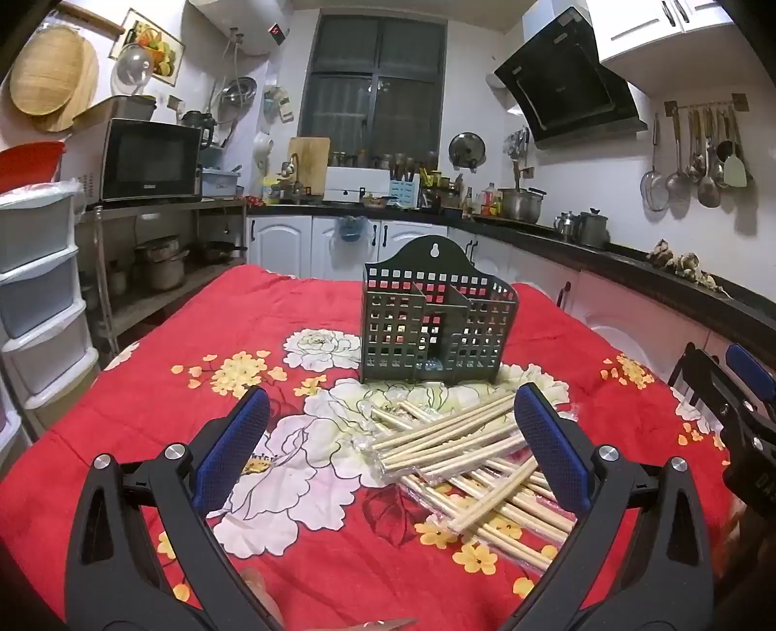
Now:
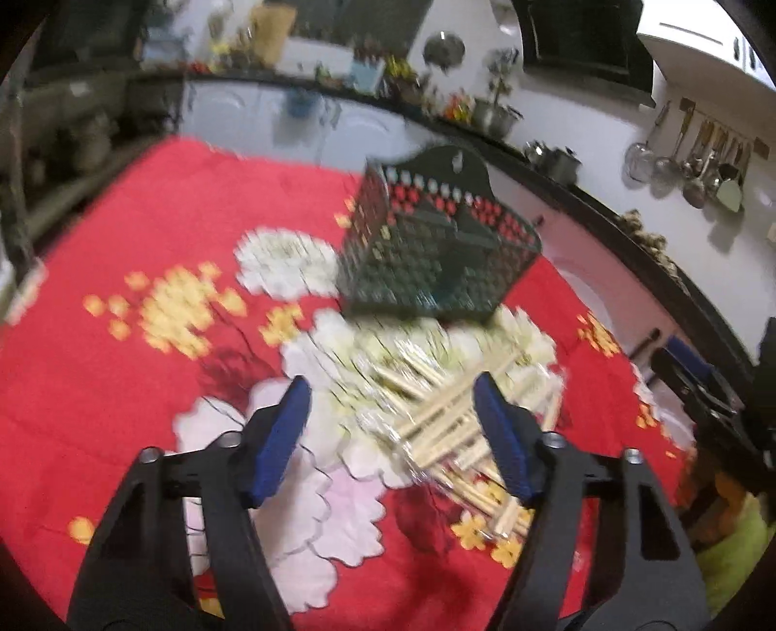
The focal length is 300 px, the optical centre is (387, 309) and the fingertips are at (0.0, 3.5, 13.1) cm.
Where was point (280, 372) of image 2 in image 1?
[301, 410]
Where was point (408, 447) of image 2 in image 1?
[381, 456]
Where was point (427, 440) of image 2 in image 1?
[400, 453]
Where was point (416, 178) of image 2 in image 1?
[406, 271]
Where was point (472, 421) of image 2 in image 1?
[450, 444]
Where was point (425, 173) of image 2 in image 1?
[410, 266]
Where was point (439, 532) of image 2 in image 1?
[401, 526]
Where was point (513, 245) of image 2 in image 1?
[495, 306]
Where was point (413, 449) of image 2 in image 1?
[386, 457]
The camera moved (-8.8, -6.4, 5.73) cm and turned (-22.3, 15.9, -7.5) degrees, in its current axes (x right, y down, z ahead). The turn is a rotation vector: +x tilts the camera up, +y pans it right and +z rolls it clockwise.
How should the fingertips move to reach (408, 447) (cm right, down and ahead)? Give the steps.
In image 1: (381, 456)
Lens distortion: small
Corrected for the turn = (381, 456) rotated by (22.3, -15.9, 7.5) degrees = (288, 325)
Parallax in y = 325 - 447 = -122 px
Pixels from centre = 325 - 309 = 16 px
Depth = (focal length * move down - pixels from centre * move ahead) / parallax = (300 * (-6.4) - 16 * 5.73) / (-122) = (-1920 - 91.68) / (-122) = -2011.68 / (-122) = 16.5 cm
Right of the camera ≈ 1.2 cm
Down from the camera ≈ 8.3 cm
Offset = (right, down, depth) - fingertips = (1.2, 8.3, 16.5) - (0.0, 3.5, 13.1) = (1.2, 4.8, 3.4) cm
Is that point where the fingertips would close? no
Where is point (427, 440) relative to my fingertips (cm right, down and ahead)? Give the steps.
In image 1: (400, 453)
Lens distortion: small
Corrected for the turn = (400, 453) rotated by (22.3, -15.9, 7.5) degrees = (307, 324)
Parallax in x = 307 - 427 = -120 px
Pixels from centre = 307 - 387 = -80 px
Depth = (focal length * move right - pixels from centre * move ahead) / parallax = (300 * (-8.8) - (-80) * 5.73) / (-120) = (-2640 - (-458.4)) / (-120) = -2181.6 / (-120) = 18.2 cm
Right of the camera ≈ 2.6 cm
Down from the camera ≈ 8.6 cm
Offset = (right, down, depth) - fingertips = (2.6, 8.6, 18.2) - (0.0, 3.5, 13.1) = (2.6, 5.1, 5.1) cm
Is that point where the fingertips would close? no
